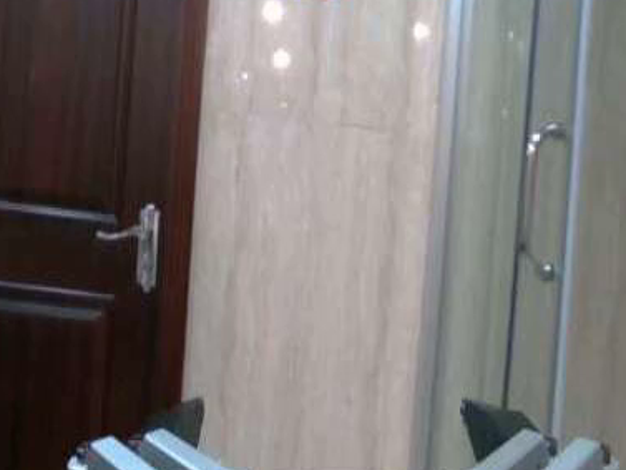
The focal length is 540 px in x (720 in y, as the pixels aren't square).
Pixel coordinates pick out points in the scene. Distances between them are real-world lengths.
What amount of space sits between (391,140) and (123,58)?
24.34 inches

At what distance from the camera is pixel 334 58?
1.155 metres

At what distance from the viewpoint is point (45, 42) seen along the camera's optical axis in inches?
48.06

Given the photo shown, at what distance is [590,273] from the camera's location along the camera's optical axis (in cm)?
118.4

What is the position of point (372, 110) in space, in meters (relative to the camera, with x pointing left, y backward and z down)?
(-0.130, -1.160, -0.201)

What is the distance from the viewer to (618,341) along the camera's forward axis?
3.932 feet

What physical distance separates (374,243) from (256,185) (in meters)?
0.268

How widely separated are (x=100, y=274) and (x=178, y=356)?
10.21 inches

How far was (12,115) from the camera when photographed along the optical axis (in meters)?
1.220

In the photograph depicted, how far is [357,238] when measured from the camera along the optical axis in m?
1.162

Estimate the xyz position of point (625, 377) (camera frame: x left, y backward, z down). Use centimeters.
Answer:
(-69.2, -120.1, 23.6)

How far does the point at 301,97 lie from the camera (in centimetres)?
115.3

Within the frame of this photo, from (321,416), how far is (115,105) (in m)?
0.696

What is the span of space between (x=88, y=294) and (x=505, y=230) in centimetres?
93.4

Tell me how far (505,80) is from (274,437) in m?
0.754

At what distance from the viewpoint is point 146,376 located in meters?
1.241

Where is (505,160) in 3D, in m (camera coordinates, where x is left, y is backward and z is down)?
(-0.414, -1.162, -0.121)

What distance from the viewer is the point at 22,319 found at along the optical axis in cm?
123.2
